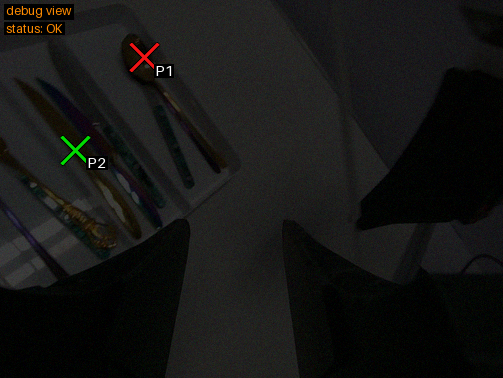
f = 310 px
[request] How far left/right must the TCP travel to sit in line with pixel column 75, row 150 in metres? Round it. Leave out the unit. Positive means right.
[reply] -0.18
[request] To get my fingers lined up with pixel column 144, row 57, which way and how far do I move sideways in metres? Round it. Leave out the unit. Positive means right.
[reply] -0.13
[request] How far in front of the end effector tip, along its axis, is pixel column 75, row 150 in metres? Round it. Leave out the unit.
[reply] 0.17
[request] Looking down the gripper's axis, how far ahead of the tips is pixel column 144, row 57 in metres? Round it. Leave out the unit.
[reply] 0.30
